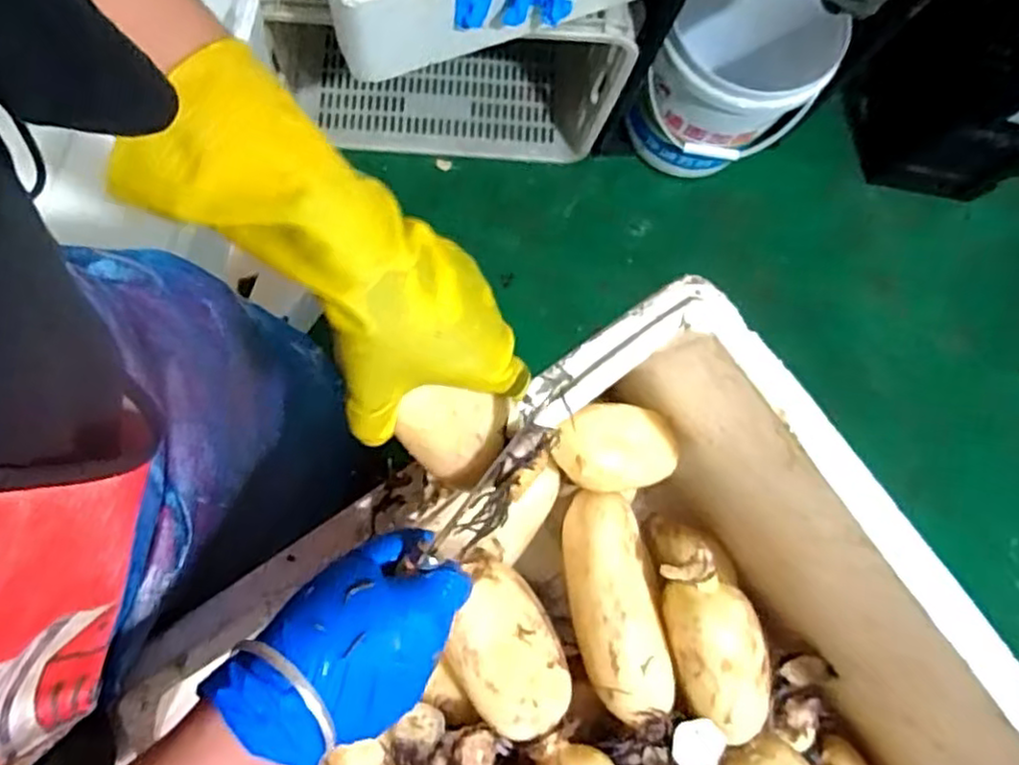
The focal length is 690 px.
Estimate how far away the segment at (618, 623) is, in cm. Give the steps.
Edge pixels: (587, 491), (639, 727)
Actual span ≈ 18.9 cm
Span in pixels = √((639 − 587)² + (727 − 491)²) = 242 px
Distance = focal length × actual span / span in pixels = 690 × 18.9 / 242 = 53.9 cm
